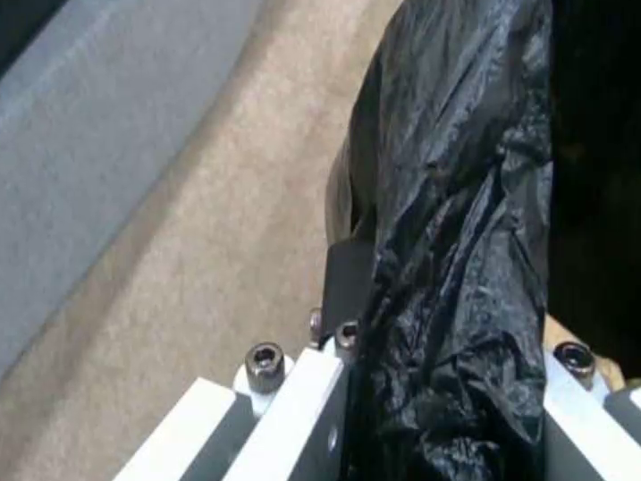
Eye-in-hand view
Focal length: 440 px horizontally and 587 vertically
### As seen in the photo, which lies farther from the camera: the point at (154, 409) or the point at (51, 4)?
point at (154, 409)

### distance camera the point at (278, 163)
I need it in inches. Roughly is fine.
21

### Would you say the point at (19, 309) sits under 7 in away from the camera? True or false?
False

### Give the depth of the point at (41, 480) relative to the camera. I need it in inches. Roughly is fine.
16

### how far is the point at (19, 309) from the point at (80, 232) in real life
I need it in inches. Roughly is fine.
3

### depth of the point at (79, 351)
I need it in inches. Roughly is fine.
18

